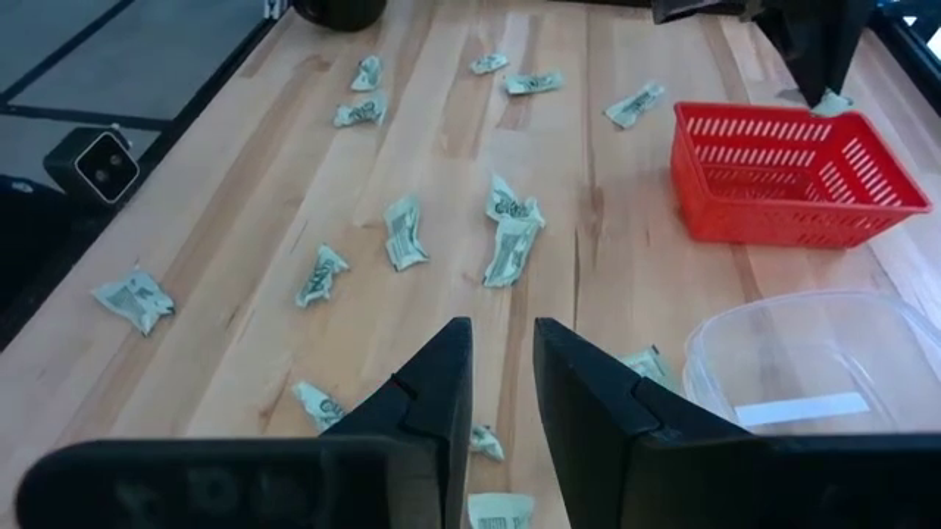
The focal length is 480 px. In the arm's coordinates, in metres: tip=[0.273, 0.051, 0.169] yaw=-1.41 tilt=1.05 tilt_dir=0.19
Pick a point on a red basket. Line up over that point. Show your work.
Red basket: at (791, 178)
Going straight down, the gripper lands at: (500, 517)
Gap right in the image ~ 0.262 m
Gap up in the image ~ 0.264 m
Image right, in the arm's axes = (cos(yaw), sin(yaw)) = (cos(-1.41), sin(-1.41)) = (0.160, -0.987)
Image up, in the arm's axes = (-sin(yaw), cos(yaw)) = (0.987, 0.160)
Move = gap right * image right + gap up * image up = 0.262 * (0.160, -0.987) + 0.264 * (0.987, 0.160) = (0.302, -0.216) m
Target = tip + move = (0.273, 0.051) + (0.302, -0.216) = (0.575, -0.165) m
Distance to move = sqrt(0.302**2 + (-0.216)**2) = 0.371 m
Lined up before the move (within 0.02 m)? 0.371 >= 0.02, so no
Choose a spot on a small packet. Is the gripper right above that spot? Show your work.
Small packet: at (136, 299)
Going straight down, the gripper lands at: (500, 517)
Gap right in the image ~ -0.242 m
Gap up in the image ~ 0.129 m
Image right, in the arm's axes = (cos(yaw), sin(yaw)) = (cos(-1.41), sin(-1.41)) = (0.160, -0.987)
Image up, in the arm's axes = (-sin(yaw), cos(yaw)) = (0.987, 0.160)
Move = gap right * image right + gap up * image up = -0.242 * (0.160, -0.987) + 0.129 * (0.987, 0.160) = (0.089, 0.259) m
Target = tip + move = (0.273, 0.051) + (0.089, 0.259) = (0.362, 0.310) m
Distance to move = sqrt(0.089**2 + 0.259**2) = 0.274 m
Lined up (within 0.02 m)? 0.274 >= 0.02, so no
